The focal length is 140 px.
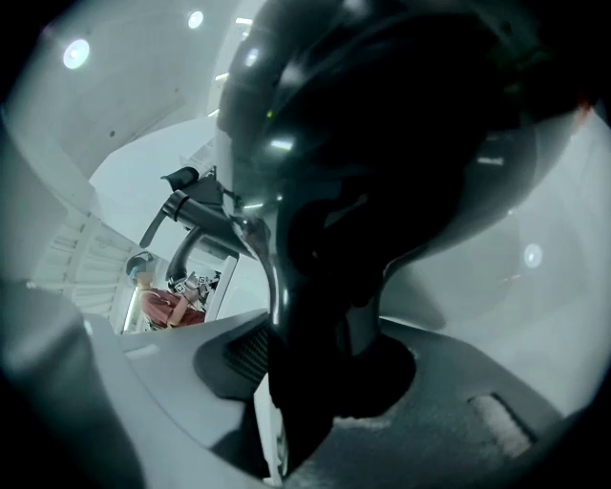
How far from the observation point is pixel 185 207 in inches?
6.26

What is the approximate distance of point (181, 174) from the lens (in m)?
0.762

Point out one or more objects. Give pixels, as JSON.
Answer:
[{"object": "dark handle", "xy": [306, 314]}]

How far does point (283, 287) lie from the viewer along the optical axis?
0.239ft

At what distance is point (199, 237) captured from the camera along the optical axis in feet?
0.568

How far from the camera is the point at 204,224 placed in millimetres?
171

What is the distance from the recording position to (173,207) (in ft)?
0.492

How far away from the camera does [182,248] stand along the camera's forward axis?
156 millimetres

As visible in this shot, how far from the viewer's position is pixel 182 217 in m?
0.159

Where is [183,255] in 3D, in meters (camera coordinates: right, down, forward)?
(-0.162, 0.022, 0.156)
